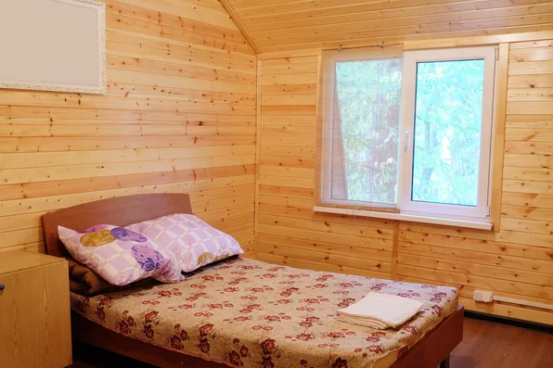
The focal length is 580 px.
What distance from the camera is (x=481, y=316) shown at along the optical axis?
159 inches

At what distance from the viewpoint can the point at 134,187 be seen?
3799 mm

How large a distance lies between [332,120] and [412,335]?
7.48 ft

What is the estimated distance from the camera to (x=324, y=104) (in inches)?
180

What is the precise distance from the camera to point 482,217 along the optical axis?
13.1 ft

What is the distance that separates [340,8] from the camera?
13.4ft

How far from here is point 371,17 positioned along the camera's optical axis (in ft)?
13.4

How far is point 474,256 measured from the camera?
13.2 ft

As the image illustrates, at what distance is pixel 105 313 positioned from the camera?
2.96 metres

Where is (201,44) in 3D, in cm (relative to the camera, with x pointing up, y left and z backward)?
(103, 55, -427)

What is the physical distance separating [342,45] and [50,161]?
234cm

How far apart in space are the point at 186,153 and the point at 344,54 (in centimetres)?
143

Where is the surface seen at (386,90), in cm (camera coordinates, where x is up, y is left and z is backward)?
(69, -81, -426)

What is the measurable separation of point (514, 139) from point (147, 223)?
8.04 ft

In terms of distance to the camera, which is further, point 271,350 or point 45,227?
point 45,227

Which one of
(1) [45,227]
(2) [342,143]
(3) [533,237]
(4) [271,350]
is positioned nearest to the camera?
(4) [271,350]

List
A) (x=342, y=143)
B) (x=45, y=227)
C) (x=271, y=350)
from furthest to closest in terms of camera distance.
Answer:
(x=342, y=143) > (x=45, y=227) > (x=271, y=350)

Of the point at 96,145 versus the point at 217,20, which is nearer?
the point at 96,145

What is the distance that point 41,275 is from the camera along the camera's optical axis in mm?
2781

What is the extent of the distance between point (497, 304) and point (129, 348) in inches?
98.2

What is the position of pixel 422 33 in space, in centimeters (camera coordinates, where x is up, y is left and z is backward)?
(106, -103, -408)

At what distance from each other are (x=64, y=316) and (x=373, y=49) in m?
2.81

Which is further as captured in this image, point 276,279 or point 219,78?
point 219,78
